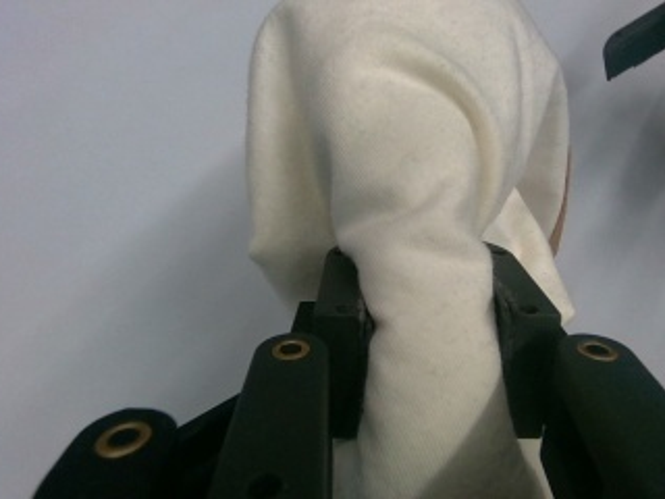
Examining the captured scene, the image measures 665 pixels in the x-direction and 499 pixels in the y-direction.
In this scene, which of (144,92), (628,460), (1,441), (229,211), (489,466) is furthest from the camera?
(144,92)

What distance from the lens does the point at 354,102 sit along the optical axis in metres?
0.073

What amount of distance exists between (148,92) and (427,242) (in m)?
0.250

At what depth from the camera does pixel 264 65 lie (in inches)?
3.39

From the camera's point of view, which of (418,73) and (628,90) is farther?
(628,90)

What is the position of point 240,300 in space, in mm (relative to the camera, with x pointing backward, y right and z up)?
(-207, -41, -23)

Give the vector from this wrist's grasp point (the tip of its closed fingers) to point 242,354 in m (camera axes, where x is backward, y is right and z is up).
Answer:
(-0.084, -0.059, -0.037)

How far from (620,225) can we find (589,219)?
18mm

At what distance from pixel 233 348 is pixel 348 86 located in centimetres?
14.8

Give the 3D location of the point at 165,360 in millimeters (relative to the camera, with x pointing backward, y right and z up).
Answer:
(-194, -69, -46)

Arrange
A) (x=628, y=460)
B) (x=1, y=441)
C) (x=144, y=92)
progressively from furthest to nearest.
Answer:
(x=144, y=92) > (x=1, y=441) > (x=628, y=460)

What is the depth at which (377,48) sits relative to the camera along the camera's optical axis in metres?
0.073

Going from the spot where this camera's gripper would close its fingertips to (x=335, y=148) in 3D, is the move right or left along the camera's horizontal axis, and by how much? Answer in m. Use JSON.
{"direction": "left", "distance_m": 0.020}

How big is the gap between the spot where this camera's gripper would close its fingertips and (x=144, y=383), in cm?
13.1

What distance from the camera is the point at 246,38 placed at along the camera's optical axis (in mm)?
297

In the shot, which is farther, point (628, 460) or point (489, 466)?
point (489, 466)

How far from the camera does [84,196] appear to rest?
232mm

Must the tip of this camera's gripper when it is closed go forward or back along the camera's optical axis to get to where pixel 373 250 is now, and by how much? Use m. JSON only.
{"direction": "back", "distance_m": 0.039}

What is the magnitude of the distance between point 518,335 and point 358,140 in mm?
40

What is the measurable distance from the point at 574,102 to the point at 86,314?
303 mm

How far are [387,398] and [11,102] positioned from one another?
0.284 meters

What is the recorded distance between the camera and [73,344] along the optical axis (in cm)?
19.6

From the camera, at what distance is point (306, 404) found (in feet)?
0.196

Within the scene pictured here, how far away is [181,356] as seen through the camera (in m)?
0.195

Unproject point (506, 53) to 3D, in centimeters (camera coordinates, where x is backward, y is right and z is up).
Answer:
(-7.9, 3.2, 3.6)

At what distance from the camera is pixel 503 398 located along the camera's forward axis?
0.069m
